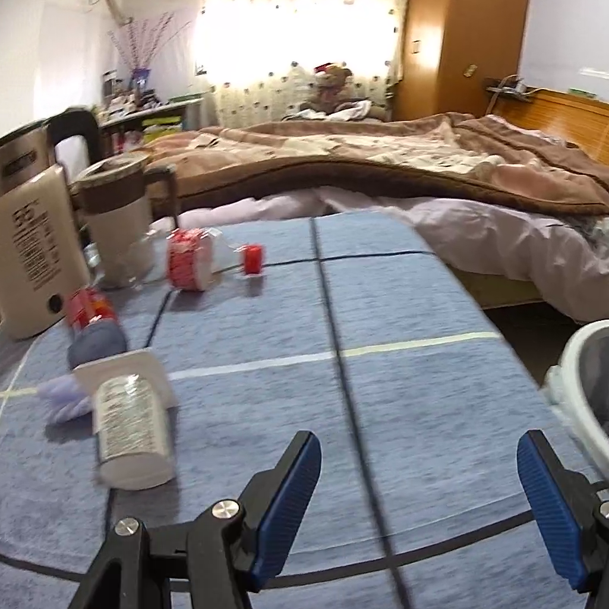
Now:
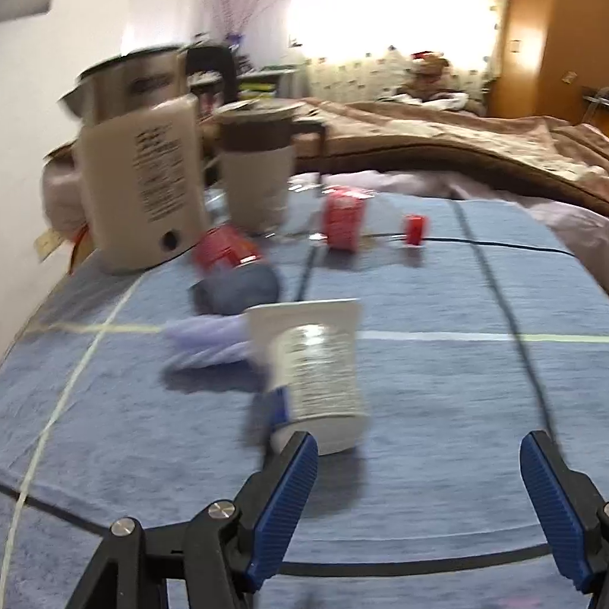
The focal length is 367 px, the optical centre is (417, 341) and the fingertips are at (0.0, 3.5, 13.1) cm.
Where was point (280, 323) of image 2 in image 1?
[98, 378]
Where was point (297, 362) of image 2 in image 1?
[107, 410]
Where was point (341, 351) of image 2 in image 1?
[139, 396]
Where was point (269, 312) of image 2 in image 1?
[88, 369]
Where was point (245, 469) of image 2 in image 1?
[98, 503]
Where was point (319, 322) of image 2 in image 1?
[123, 373]
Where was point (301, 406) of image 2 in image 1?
[106, 448]
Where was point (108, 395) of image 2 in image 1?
[11, 452]
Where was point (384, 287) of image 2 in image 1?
[221, 322]
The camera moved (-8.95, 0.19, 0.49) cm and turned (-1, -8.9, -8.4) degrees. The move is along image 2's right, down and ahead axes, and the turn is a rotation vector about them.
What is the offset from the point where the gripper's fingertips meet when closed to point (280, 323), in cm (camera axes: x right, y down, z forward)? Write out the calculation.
Same point in image 1: (98, 378)
Lens distortion: too large to triangulate
Estimated depth ≈ 16.6 cm
Right of the camera ≈ -6.5 cm
Down from the camera ≈ -0.9 cm
Offset = (right, down, depth) - fingertips = (-6.5, -0.9, 16.6) - (0.0, 3.5, 13.1) = (-6.5, -4.4, 3.5) cm
Is that point where the fingertips would close? no
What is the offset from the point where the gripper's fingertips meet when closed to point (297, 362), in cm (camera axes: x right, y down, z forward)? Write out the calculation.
Same point in image 1: (107, 410)
Lens distortion: too large to triangulate
Estimated depth ≈ 15.8 cm
Right of the camera = (x - centre x) * depth / focal length = (297 - 417) * 15.8 / 367 = -5.2 cm
Down from the camera = (y - centre y) * depth / focal length = (362 - 341) * 15.8 / 367 = 0.9 cm
Offset = (right, down, depth) - fingertips = (-5.2, 0.9, 15.8) - (0.0, 3.5, 13.1) = (-5.2, -2.6, 2.7) cm
Is that point where the fingertips would close? no
